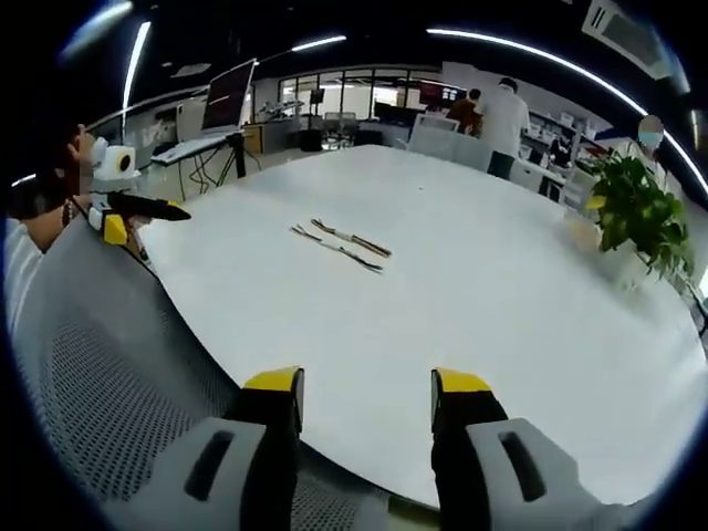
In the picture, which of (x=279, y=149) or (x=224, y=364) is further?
(x=279, y=149)

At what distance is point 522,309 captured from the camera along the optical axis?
0.266 metres

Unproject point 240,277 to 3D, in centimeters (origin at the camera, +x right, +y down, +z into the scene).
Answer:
(-16.3, 1.0, 28.4)

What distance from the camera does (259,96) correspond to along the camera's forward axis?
14.213 ft

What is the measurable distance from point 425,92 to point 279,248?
11.186 ft

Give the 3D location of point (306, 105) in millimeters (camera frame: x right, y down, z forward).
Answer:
(-1322, -3913, 4477)

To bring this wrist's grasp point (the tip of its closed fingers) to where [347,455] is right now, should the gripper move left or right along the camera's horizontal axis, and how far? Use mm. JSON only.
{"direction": "left", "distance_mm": 22}

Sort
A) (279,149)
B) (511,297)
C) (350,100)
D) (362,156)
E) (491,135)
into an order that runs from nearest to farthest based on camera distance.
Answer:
(511,297)
(362,156)
(491,135)
(279,149)
(350,100)

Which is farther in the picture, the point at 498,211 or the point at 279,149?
the point at 279,149

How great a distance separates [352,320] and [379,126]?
4755 millimetres

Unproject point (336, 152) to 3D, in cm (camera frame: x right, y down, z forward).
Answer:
(-11.3, -52.0, 94.1)

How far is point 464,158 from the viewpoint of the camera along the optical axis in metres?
1.037

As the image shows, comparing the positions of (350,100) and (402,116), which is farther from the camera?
(350,100)

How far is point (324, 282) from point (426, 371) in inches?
6.27

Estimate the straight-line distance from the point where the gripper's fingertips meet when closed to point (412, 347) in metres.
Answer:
0.103

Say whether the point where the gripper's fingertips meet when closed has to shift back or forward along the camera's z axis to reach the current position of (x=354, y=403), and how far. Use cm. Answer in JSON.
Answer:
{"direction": "forward", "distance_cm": 4.7}

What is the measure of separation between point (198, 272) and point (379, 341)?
0.895 feet

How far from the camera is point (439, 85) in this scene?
2.401 metres

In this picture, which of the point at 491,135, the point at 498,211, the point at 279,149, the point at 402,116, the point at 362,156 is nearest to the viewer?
the point at 498,211

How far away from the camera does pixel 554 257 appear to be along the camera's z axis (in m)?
0.387

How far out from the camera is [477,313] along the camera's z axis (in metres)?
0.259

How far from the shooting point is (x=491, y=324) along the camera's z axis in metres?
0.245

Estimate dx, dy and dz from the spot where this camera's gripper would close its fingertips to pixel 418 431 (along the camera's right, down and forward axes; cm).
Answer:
(3.5, 7.8, 2.6)

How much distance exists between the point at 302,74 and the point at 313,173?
633.8cm

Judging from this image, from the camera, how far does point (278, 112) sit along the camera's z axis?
4.284m

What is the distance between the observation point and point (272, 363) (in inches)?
7.73

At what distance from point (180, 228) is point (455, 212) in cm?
60.7
